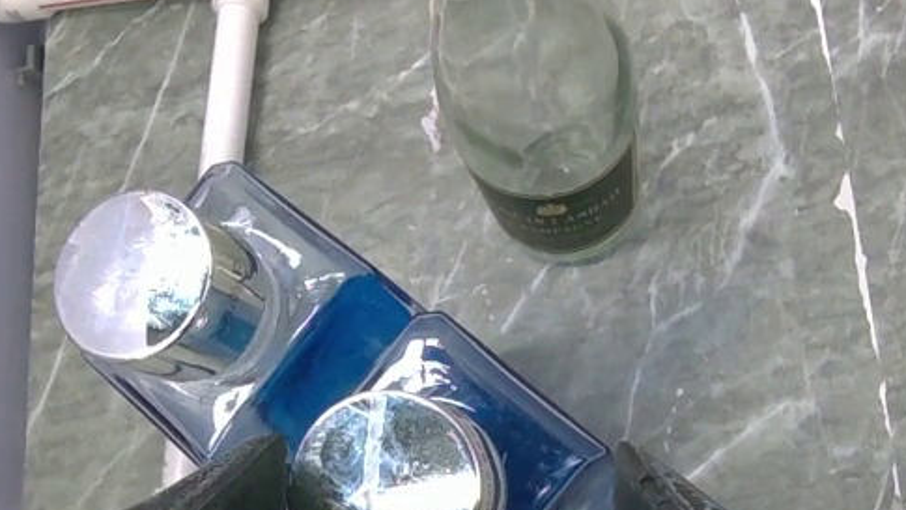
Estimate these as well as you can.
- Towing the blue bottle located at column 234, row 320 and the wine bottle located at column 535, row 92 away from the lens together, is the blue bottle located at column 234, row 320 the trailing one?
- yes
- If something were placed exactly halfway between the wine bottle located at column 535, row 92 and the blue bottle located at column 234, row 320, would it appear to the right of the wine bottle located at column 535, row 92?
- no
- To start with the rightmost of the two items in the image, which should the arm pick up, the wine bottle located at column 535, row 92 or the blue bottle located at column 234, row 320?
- the wine bottle
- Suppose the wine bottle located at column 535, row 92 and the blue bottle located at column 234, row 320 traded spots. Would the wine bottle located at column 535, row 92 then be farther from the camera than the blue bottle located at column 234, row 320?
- no
